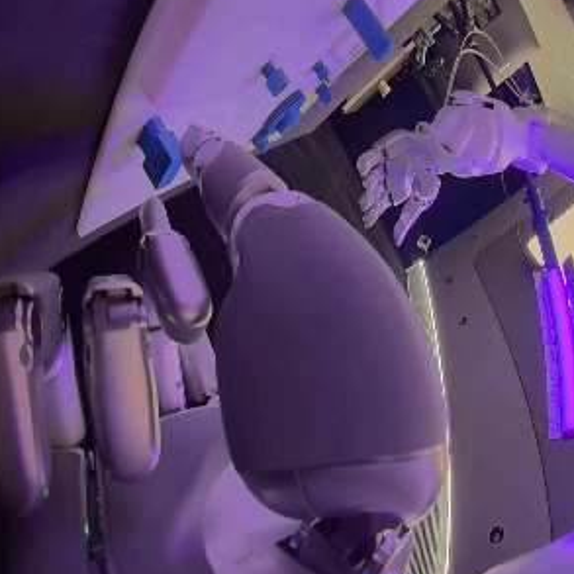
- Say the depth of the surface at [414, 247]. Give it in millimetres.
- 2847 millimetres
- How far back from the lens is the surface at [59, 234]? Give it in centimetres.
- 12.9 centimetres
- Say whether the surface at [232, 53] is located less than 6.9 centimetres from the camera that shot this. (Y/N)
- N
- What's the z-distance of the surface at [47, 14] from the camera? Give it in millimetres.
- 35 millimetres
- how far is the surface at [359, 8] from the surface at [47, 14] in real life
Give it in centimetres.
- 16.8 centimetres
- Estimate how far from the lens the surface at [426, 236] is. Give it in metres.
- 2.775 metres
